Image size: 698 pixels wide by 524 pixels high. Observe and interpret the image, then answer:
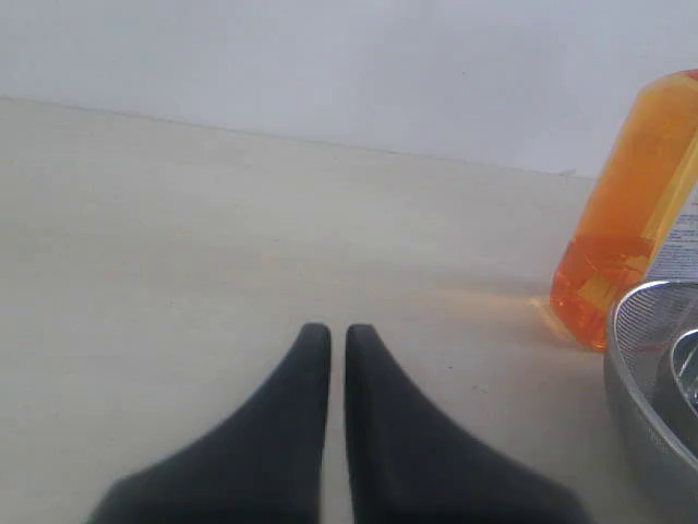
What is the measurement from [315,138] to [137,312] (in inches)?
14.64

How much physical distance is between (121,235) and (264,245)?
0.117 m

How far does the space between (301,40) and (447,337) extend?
38.5 centimetres

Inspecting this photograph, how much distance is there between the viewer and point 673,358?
30.5cm

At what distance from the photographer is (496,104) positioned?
26.20 inches

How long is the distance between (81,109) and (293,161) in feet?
0.871

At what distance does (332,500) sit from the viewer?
27.5 centimetres

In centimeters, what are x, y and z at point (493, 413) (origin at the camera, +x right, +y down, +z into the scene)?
(9.5, 11.4, 35.1)

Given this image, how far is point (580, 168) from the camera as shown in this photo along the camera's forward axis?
0.724m

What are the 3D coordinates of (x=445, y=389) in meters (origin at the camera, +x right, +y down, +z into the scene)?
(0.066, 0.102, 0.362)

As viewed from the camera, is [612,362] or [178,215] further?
[178,215]

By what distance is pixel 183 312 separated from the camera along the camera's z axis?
0.382m

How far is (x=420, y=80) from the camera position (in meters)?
0.644

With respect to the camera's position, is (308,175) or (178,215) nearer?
(178,215)

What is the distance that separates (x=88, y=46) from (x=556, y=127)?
1.863ft

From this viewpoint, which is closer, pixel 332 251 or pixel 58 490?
pixel 58 490

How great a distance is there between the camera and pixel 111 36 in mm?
606

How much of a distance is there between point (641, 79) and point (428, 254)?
0.381 m

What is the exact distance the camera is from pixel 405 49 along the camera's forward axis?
62.1 cm

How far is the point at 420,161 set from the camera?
0.684 m

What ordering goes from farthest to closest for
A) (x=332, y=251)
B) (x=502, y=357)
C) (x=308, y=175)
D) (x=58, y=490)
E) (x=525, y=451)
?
(x=308, y=175) → (x=332, y=251) → (x=502, y=357) → (x=525, y=451) → (x=58, y=490)

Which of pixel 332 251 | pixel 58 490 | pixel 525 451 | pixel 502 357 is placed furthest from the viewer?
pixel 332 251

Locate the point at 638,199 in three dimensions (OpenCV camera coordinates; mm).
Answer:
(196, -26, 364)
